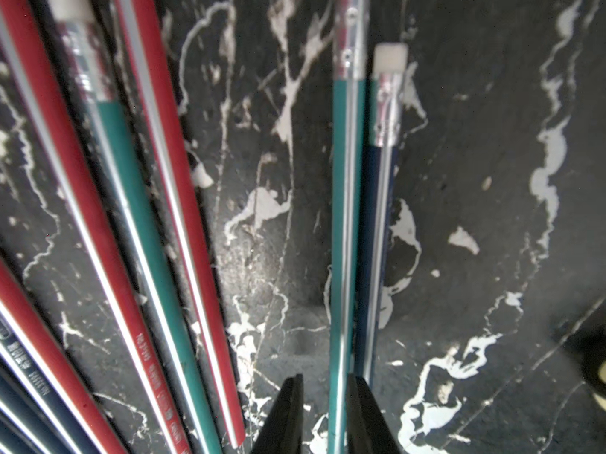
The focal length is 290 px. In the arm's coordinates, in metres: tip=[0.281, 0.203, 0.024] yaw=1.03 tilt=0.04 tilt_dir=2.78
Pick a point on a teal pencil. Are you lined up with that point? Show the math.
Teal pencil: at (69, 3)
Going straight down, the gripper lands at: (328, 370)
Error right in the picture ≈ -0.055 m
Error up in the picture ≈ 0.101 m
Picture right, in the arm's axes = (cos(yaw), sin(yaw)) = (cos(1.03), sin(1.03)) = (0.515, 0.857)
Picture up, in the arm's axes = (-sin(yaw), cos(yaw)) = (-0.857, 0.515)
Move = error right × picture right + error up × picture up = -0.055 × (0.515, 0.857) + 0.101 × (-0.857, 0.515) = (-0.115, 0.005) m
Goal = tip + move = (0.281, 0.203) + (-0.115, 0.005) = (0.166, 0.208) m
Length of the move = √((-0.115)² + 0.005²) = 0.115 m
Lined up (within 0.02 m)? 0.115 ≥ 0.02, so no
